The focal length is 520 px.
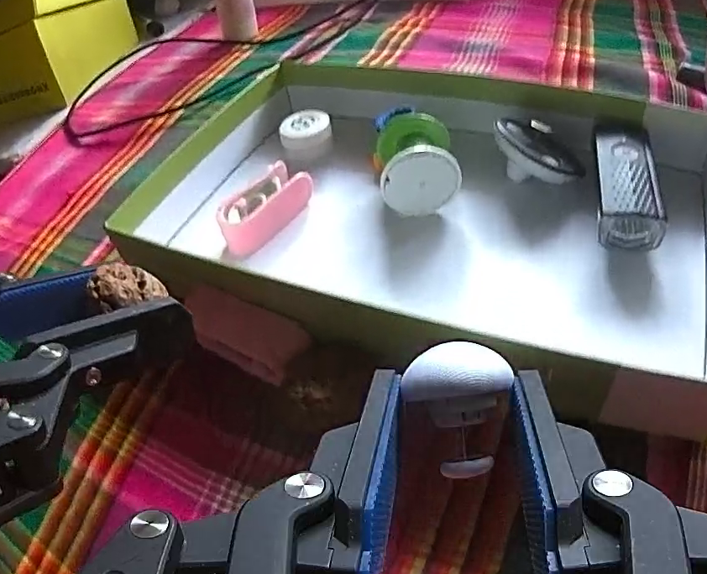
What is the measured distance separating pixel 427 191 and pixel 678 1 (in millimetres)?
388

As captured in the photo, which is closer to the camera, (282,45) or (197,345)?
(197,345)

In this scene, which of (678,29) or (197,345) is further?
(678,29)

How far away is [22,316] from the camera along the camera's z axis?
14.2 cm

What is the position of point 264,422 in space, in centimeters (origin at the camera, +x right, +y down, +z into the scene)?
(-3.2, 4.6, 17.3)

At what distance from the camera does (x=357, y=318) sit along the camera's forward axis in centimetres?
15.7

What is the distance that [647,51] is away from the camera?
298 mm

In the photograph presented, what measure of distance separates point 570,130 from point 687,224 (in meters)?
0.073

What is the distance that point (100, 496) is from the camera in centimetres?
16.4

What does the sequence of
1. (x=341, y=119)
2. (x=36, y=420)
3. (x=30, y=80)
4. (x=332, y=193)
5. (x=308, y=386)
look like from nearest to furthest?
1. (x=36, y=420)
2. (x=308, y=386)
3. (x=332, y=193)
4. (x=341, y=119)
5. (x=30, y=80)

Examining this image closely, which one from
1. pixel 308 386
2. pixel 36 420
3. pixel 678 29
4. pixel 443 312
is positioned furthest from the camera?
pixel 678 29

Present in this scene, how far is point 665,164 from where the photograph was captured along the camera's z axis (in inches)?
8.29

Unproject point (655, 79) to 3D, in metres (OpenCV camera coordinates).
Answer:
(0.183, -0.129, 0.261)

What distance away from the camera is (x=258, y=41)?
397 mm

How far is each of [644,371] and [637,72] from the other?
241 millimetres

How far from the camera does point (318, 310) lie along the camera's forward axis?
0.536 feet

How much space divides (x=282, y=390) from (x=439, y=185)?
0.350ft

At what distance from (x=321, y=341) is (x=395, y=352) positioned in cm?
2.7

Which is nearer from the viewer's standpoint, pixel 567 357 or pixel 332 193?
pixel 567 357

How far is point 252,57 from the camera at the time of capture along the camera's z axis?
1.261 feet

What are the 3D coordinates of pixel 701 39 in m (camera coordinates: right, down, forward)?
(0.270, -0.199, 0.307)

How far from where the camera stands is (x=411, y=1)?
0.412 metres

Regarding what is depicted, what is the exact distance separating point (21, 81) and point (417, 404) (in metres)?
0.504
